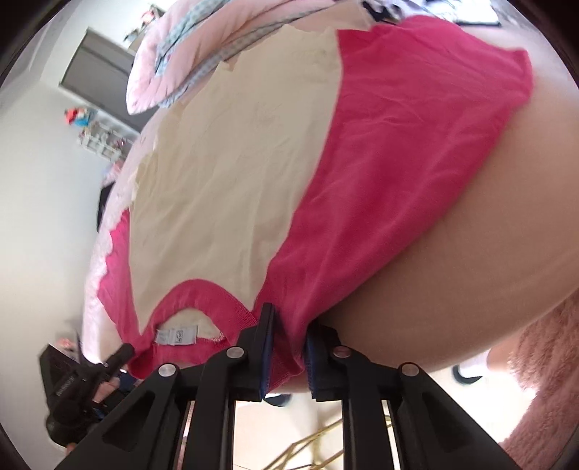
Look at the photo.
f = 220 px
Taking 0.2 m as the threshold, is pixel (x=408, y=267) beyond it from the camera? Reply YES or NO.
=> NO
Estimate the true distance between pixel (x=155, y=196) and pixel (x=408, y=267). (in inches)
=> 13.3 in
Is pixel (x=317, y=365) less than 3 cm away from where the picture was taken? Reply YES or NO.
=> NO
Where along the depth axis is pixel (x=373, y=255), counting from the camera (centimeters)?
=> 9.5 cm
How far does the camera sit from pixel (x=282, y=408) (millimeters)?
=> 519 mm
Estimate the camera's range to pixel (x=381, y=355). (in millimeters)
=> 92 mm
